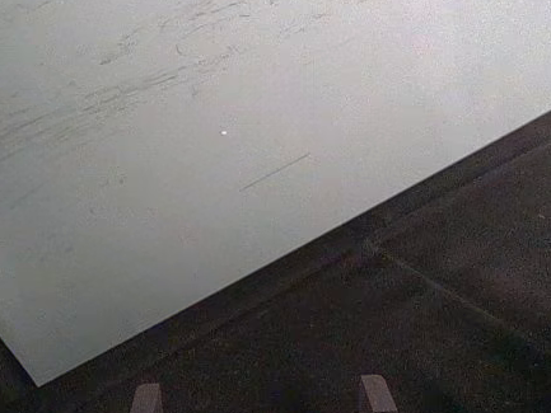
Prompt: Point (186, 304) — depth, in cm?
Response: 77.6 cm

Prompt: the depth at point (293, 201), in cm?
Response: 79.9 cm

Prompt: Taking depth into account, what's the distance between point (186, 304) and point (144, 183), in cm?
Response: 20.7 cm

Prompt: How far away from the viewer does point (440, 4) sit, in cm?
Response: 79.4 cm

Prompt: How far from point (146, 236) is point (223, 78), in cm?
Response: 25.2 cm

Prompt: Distance of point (144, 183) from the lens, in cm?
Response: 69.4 cm

Prompt: Checking: how far is point (146, 236) from my camera right now, in cm?
Response: 72.0 cm

Prompt: what is distance of point (466, 333) to the camera
Answer in cm.
Response: 31.9 cm

